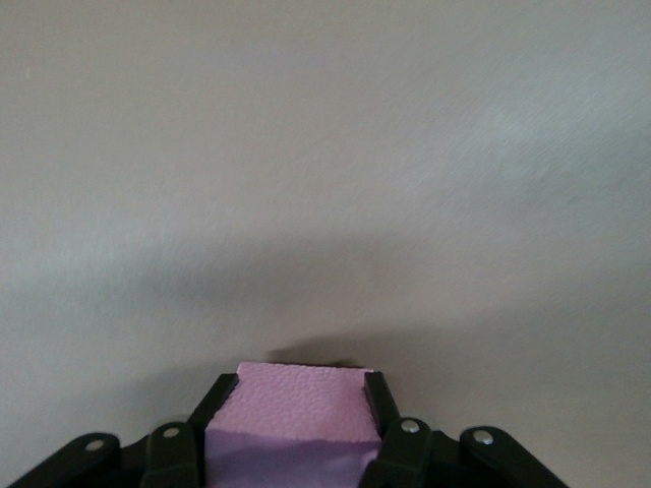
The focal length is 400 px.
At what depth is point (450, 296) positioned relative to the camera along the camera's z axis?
0.17 meters

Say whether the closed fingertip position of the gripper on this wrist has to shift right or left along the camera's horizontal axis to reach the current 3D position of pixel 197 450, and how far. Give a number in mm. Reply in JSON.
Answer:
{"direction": "left", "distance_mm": 27}

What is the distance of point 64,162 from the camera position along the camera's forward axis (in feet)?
0.58

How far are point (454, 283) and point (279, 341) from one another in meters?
0.08

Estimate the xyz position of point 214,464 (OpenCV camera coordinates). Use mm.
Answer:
(-33, 64, 114)

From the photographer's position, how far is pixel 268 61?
0.17 m

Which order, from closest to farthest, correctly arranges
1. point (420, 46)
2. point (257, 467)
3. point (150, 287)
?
point (257, 467), point (420, 46), point (150, 287)

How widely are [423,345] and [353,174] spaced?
0.08m

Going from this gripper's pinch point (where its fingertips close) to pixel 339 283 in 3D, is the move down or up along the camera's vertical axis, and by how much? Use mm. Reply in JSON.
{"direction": "up", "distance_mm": 43}

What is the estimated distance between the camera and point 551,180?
0.16 meters

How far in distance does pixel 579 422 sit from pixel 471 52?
0.16m

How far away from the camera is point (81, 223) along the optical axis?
0.18m

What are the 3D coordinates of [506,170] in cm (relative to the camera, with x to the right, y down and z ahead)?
(7.3, -3.1, 16.0)

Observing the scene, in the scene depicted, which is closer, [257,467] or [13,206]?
[257,467]

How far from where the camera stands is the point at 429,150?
0.16 metres

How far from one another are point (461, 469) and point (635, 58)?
0.538ft

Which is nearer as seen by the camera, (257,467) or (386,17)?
(257,467)

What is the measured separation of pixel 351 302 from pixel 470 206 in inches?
2.54

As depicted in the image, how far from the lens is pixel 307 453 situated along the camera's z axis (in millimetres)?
112

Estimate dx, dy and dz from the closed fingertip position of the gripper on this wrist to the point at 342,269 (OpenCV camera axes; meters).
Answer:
(0.017, -0.049, 0.007)

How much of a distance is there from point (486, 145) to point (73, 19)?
18.6 centimetres

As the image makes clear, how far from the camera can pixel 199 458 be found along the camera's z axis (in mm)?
112

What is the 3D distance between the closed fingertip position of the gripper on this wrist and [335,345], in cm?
2.3

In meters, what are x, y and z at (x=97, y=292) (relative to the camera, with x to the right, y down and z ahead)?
(-0.108, 0.022, 0.182)

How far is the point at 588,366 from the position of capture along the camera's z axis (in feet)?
0.54

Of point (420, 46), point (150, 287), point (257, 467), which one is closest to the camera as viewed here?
point (257, 467)

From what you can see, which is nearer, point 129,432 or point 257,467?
point 257,467
